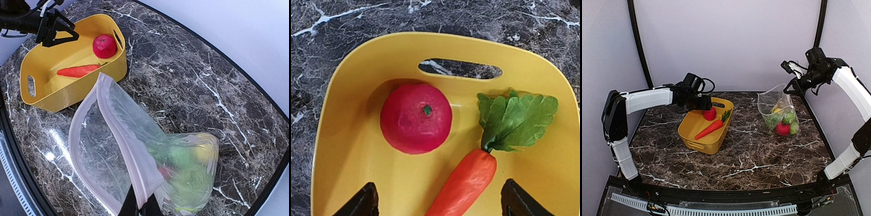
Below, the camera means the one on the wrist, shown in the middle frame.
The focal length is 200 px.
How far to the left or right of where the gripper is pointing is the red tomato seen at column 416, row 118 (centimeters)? Best guess: 2 centimeters left.
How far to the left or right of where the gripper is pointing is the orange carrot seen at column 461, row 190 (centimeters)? Best guess: 2 centimeters right.
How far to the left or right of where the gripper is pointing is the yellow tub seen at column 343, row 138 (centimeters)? Best guess: 8 centimeters left.
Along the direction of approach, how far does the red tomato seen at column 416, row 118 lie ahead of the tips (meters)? Roughly 0.08 meters ahead of the tips.
